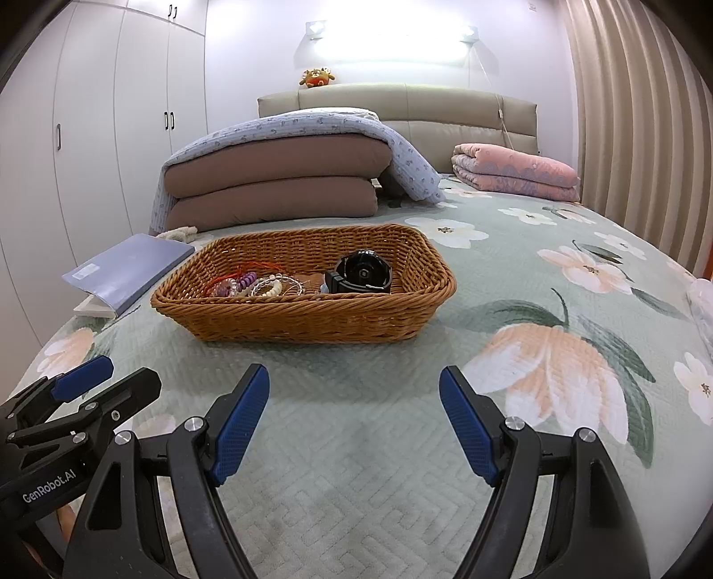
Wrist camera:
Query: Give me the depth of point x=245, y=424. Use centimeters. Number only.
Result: 8.6
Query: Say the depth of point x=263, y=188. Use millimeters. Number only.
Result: 632
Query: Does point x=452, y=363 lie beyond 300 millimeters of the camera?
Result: no
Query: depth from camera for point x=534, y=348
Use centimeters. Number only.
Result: 22.5
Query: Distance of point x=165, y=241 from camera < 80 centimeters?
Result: yes
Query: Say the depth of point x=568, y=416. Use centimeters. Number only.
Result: 15.2
